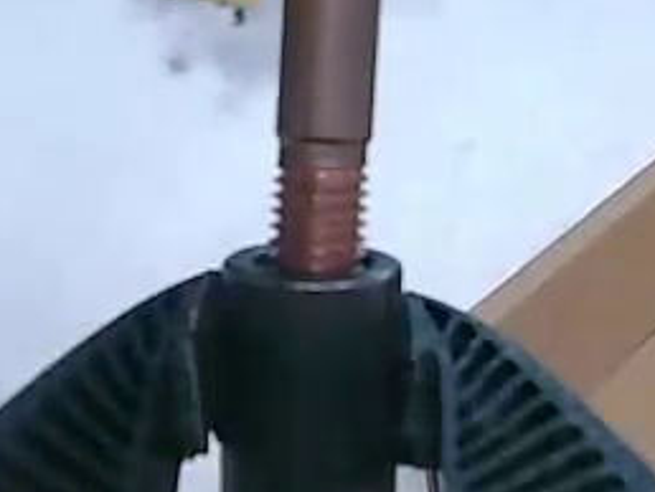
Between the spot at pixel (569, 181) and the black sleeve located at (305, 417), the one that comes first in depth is the black sleeve located at (305, 417).
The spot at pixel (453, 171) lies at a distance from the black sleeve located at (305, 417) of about 23.0 centimeters.
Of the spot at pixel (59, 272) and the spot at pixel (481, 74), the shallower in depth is the spot at pixel (59, 272).
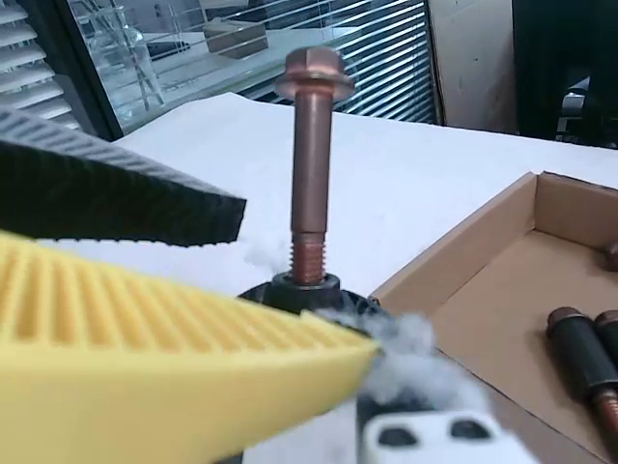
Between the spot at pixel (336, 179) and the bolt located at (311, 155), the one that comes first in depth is the bolt located at (311, 155).
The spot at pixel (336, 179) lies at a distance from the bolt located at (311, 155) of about 32.0 centimeters.
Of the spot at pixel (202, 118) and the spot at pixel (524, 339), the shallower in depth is the spot at pixel (524, 339).
